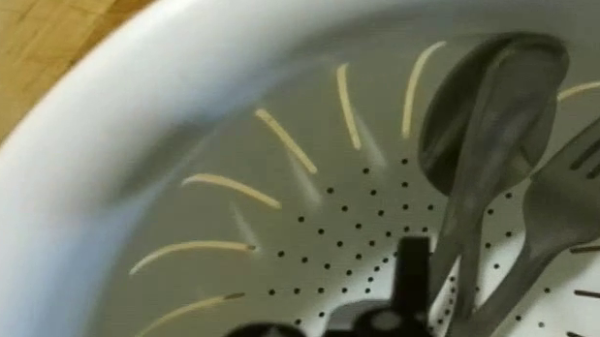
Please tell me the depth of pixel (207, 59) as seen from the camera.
14.0cm.

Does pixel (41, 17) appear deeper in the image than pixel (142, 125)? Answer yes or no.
Yes.

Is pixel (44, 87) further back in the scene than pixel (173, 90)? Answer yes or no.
Yes.

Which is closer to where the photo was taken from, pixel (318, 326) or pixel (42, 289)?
Pixel (42, 289).

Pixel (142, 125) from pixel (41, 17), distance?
15.8cm.

